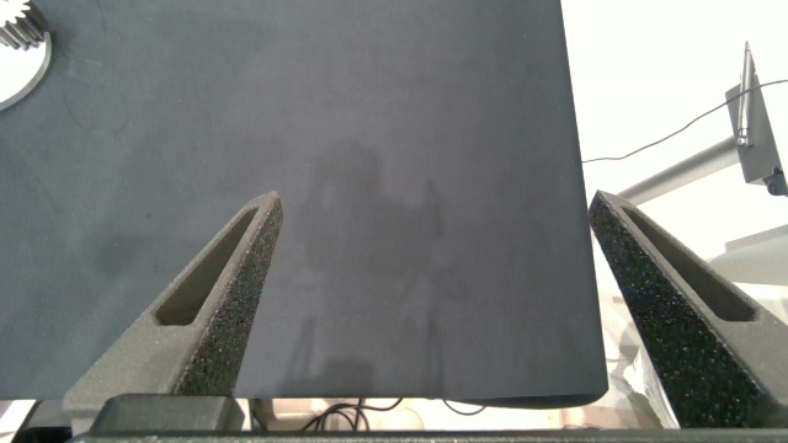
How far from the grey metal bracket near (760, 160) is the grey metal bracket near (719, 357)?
approx 0.719 m
